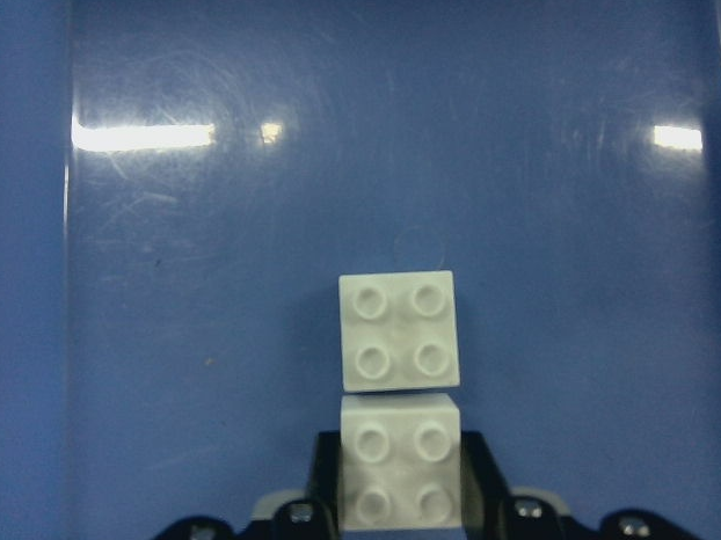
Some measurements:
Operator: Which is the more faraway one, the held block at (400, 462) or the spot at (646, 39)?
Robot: the spot at (646, 39)
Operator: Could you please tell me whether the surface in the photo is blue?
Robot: Yes, the surface is blue.
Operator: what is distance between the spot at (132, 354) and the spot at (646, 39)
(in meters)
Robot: 0.194 meters
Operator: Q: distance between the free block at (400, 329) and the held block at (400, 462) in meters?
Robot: 0.035 meters
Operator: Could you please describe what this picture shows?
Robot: A gripper with dark fingers holds a white studded toy block right next to another similar block on a scratched, shiny blue surface.
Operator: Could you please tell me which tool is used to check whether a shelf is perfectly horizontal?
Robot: A spirit level
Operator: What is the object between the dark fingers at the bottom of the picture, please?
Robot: A white toy block
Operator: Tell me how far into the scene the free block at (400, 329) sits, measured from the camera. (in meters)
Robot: 0.147 meters
